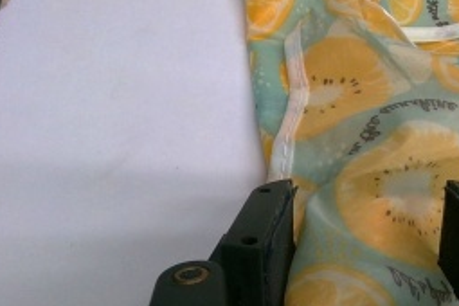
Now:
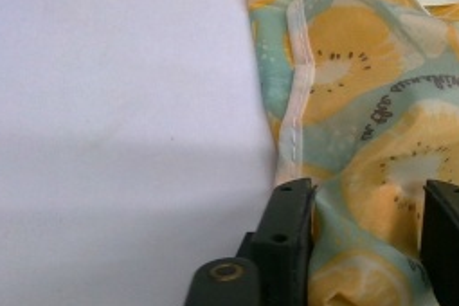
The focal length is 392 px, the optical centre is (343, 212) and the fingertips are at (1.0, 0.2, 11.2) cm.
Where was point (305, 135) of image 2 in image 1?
[296, 151]
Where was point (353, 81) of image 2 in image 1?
[345, 104]
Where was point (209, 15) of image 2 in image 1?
[213, 51]
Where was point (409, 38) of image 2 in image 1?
[397, 66]
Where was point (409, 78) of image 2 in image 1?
[397, 102]
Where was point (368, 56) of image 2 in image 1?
[358, 82]
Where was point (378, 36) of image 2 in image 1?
[369, 64]
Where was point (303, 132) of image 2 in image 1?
[294, 147]
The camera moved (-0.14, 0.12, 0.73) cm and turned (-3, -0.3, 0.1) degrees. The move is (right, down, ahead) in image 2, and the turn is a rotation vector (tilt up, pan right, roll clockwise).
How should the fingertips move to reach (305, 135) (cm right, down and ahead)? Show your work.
Same point in image 1: (296, 151)
Lens distortion: small
Corrected for the turn = (296, 151) rotated by (3, 0.3, -0.1) degrees = (298, 130)
Disparity in x = 298 - 305 = -7 px, too small to triangulate
Depth ≈ 11.7 cm
Right of the camera = (x - centre x) * depth / focal length = (305 - 343) * 11.7 / 392 = -1.1 cm
Down from the camera = (y - centre y) * depth / focal length = (135 - 212) * 11.7 / 392 = -2.3 cm
From the fingertips = (right, down, depth) - fingertips = (-1.1, -2.3, 11.7) - (1.0, 0.2, 11.2) = (-2.1, -2.5, 0.5) cm
Between the fingers? no
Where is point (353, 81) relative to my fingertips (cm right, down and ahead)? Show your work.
Same point in image 1: (345, 104)
Lens distortion: small
Corrected for the turn = (345, 104) rotated by (3, 0.3, -0.1) degrees = (347, 82)
Disparity in x = 347 - 353 = -6 px, too small to triangulate
Depth ≈ 12.5 cm
Right of the camera = (x - centre x) * depth / focal length = (353 - 343) * 12.5 / 392 = 0.3 cm
Down from the camera = (y - centre y) * depth / focal length = (81 - 212) * 12.5 / 392 = -4.2 cm
From the fingertips = (right, down, depth) - fingertips = (0.3, -4.2, 12.5) - (1.0, 0.2, 11.2) = (-0.7, -4.4, 1.3) cm
Between the fingers? no
